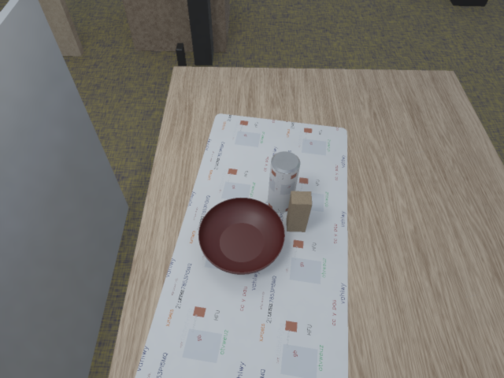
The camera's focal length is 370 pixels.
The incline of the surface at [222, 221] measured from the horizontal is 27°.
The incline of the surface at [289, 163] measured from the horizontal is 0°.
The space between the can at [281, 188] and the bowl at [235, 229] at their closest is 1.6 cm.
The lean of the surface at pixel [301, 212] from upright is 0°.
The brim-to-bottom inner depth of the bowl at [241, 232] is 3.5 cm.
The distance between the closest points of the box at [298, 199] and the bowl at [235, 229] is 1.2 cm.
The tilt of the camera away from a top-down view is 37°.
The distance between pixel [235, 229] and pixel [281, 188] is 12.4 cm.
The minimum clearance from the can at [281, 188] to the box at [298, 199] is 1.4 cm.
